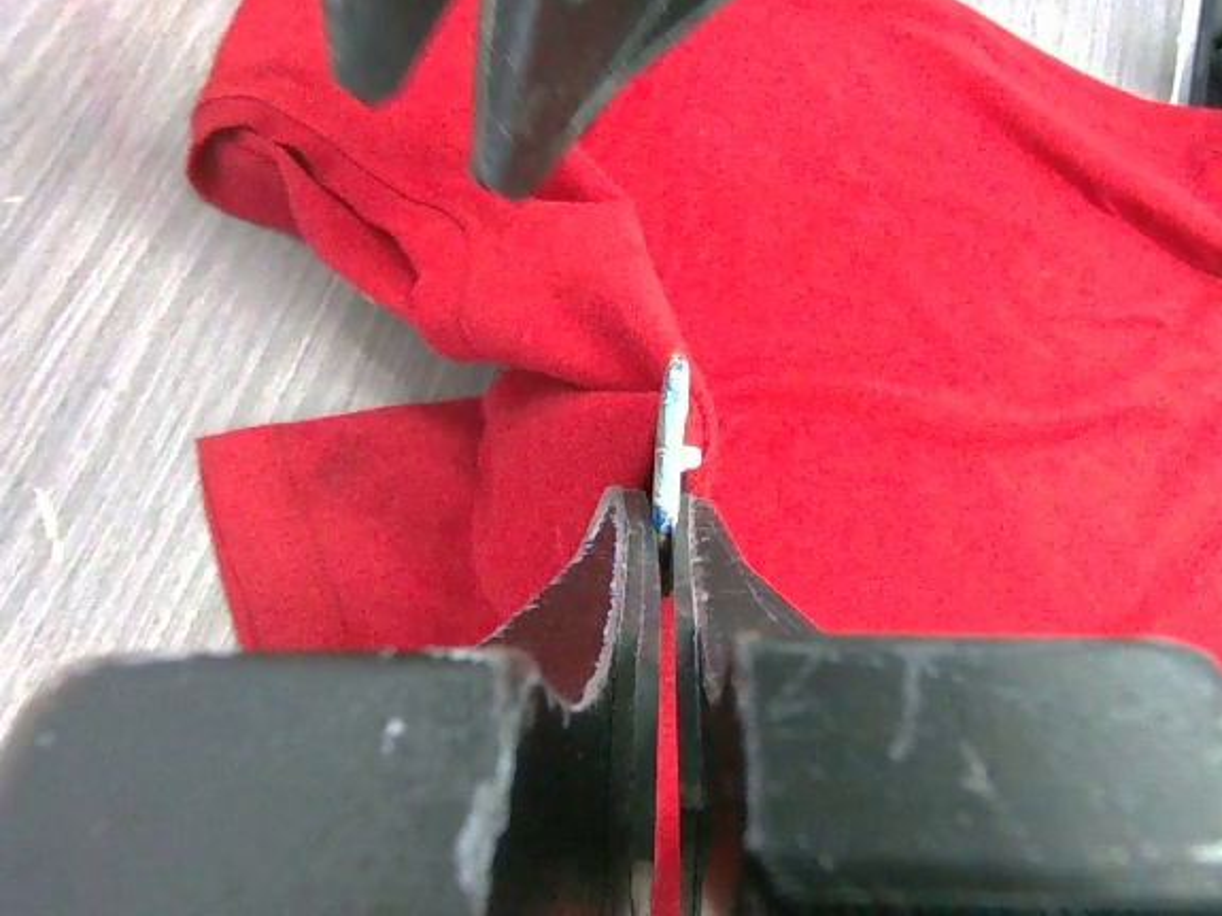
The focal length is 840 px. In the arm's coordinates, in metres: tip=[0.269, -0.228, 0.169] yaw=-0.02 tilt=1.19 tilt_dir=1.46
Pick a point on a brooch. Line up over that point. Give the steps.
Brooch: pixel (674, 438)
Where the gripper would land: (663, 512)
Error right in the image ~ -0.003 m
Error up in the image ~ 0.008 m
Image right, in the arm's axes = (cos(yaw), sin(yaw)) = (cos(-0.02), sin(-0.02)) = (1.000, -0.020)
Image up, in the arm's axes = (-sin(yaw), cos(yaw)) = (0.020, 1.000)
Move = error right * image right + error up * image up = -0.003 * (1.000, -0.020) + 0.008 * (0.020, 1.000) = (-0.003, 0.008) m
Target = tip + move = (0.269, -0.228) + (-0.003, 0.008) = (0.266, -0.220) m
Length of the move = sqrt((-0.003)**2 + 0.008**2) = 0.009 m
Lined up already (within 0.02 m)? 0.009 < 0.02, so yes
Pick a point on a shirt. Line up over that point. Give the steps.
Shirt: pixel (957, 321)
Where the gripper would land: (663, 512)
Error right in the image ~ 0.166 m
Error up in the image ~ 0.117 m
Image right, in the arm's axes = (cos(yaw), sin(yaw)) = (cos(-0.02), sin(-0.02)) = (1.000, -0.020)
Image up, in the arm's axes = (-sin(yaw), cos(yaw)) = (0.020, 1.000)
Move = error right * image right + error up * image up = 0.166 * (1.000, -0.020) + 0.117 * (0.020, 1.000) = (0.168, 0.114) m
Target = tip + move = (0.269, -0.228) + (0.168, 0.114) = (0.437, -0.114) m
Length of the move = sqrt(0.168**2 + 0.114**2) = 0.203 m
Lined up already (within 0.02 m)? 0.203 >= 0.02, so no
